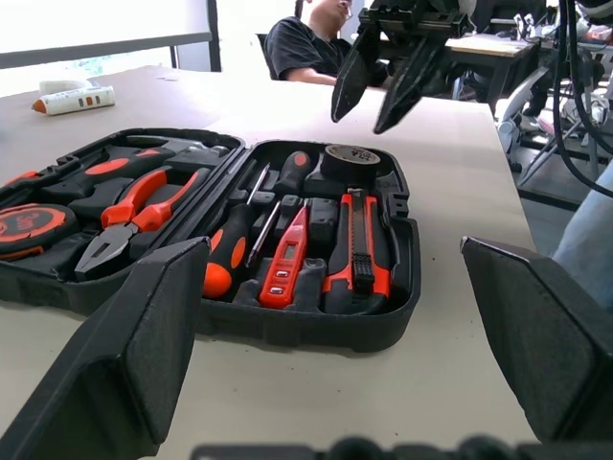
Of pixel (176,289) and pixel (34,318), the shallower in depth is pixel (176,289).
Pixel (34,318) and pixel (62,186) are 11 centimetres apart.
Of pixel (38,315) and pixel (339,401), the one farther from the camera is pixel (38,315).
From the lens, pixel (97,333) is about 6 centimetres away.
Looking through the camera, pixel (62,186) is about 28 centimetres away.
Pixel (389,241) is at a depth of 25 centimetres.
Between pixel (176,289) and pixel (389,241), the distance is 19 centimetres.
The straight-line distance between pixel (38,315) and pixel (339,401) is 17 centimetres.
